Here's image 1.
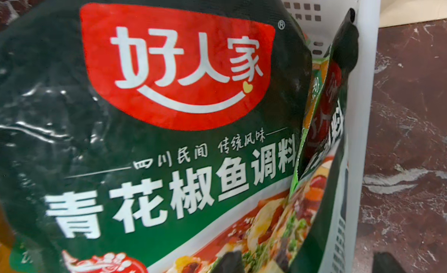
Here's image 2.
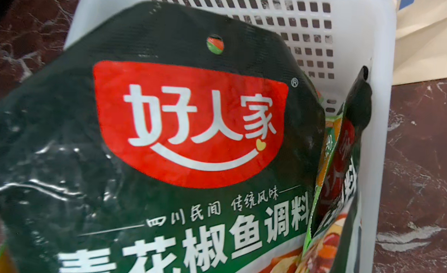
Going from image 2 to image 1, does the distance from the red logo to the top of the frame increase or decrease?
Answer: decrease
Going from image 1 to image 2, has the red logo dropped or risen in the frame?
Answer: dropped
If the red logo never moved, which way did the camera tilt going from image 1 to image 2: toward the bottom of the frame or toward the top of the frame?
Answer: toward the top of the frame
